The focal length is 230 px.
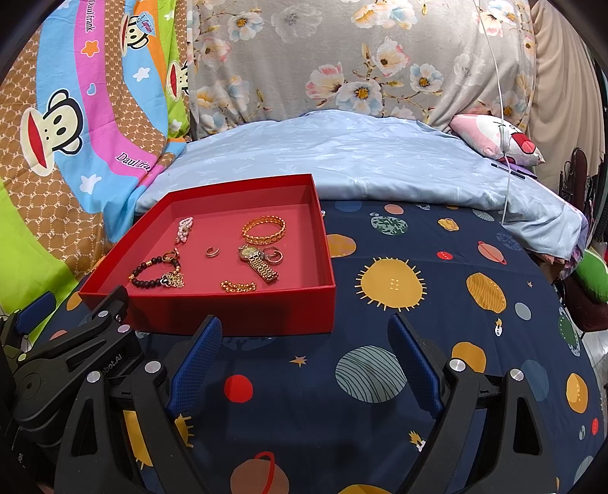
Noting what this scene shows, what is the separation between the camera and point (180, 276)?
233 millimetres

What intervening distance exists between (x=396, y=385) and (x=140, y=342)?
21.2cm

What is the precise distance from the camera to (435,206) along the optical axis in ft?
1.154

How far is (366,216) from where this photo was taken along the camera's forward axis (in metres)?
0.322

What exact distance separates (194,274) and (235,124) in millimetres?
1045

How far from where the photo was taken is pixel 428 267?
225 mm

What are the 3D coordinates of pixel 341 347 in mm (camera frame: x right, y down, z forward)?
(26, 66, 160)

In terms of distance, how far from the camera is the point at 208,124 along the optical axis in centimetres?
96.2

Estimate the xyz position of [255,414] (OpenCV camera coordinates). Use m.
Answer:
(-0.031, 0.099, 0.121)

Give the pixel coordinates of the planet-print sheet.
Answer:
(440,339)

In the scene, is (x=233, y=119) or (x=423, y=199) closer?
(x=423, y=199)

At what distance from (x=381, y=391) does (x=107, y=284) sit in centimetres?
27.9

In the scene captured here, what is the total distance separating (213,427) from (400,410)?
12.0 centimetres

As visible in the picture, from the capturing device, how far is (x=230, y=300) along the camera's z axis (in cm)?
14.5

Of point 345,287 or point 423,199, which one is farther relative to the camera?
point 423,199

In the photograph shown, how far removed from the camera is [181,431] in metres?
0.108

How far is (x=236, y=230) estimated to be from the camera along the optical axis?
1.010 feet

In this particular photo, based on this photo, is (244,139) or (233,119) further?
(233,119)
